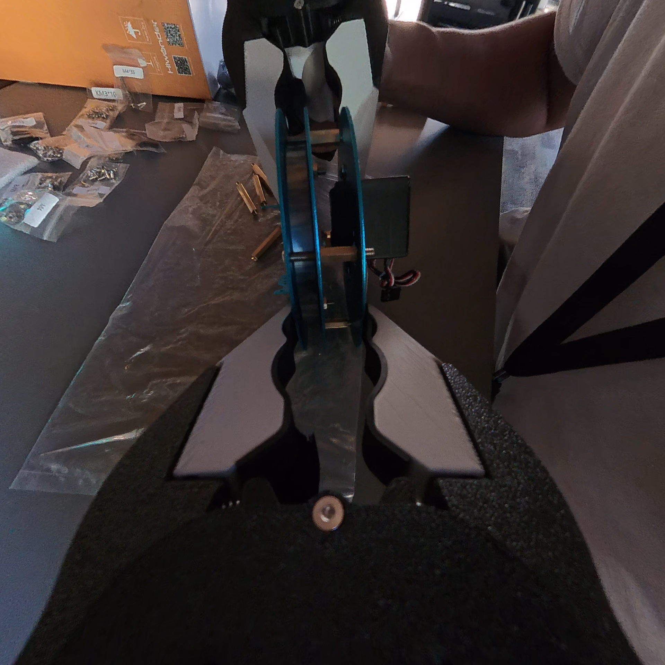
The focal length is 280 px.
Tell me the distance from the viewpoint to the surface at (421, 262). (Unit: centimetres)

24.2 centimetres.

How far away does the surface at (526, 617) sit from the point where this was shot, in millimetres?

40 millimetres.

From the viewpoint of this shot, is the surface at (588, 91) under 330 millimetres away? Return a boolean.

True

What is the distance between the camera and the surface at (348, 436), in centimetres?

16.7 centimetres.

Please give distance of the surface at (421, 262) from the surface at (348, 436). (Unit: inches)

6.3 inches.

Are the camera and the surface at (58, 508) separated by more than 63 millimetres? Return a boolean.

True

